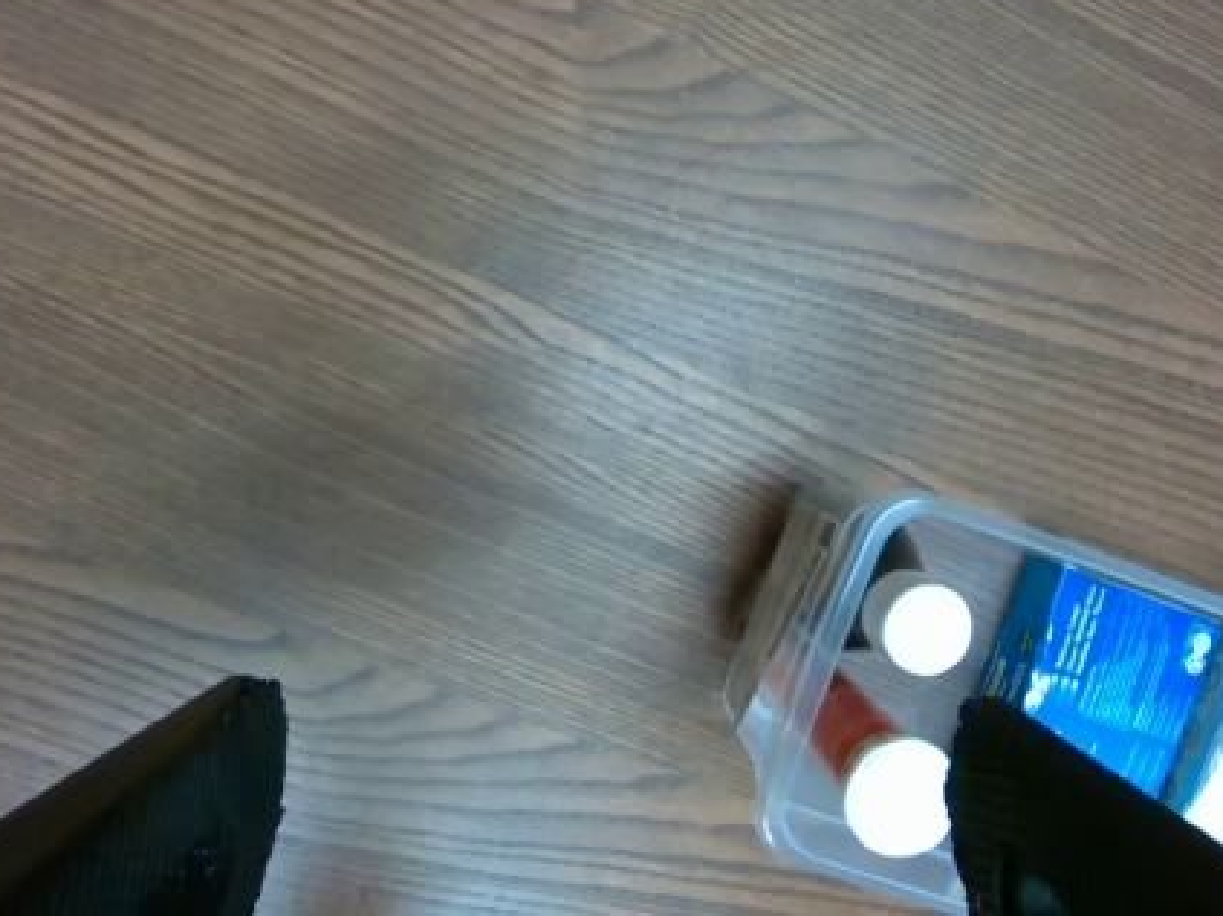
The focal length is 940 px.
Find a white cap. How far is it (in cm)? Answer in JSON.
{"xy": [894, 813], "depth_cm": 26.9}
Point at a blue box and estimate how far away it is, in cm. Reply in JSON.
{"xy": [1103, 660], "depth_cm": 39.5}
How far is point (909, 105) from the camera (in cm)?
40.3
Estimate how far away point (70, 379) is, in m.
0.360
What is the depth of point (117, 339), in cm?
36.1
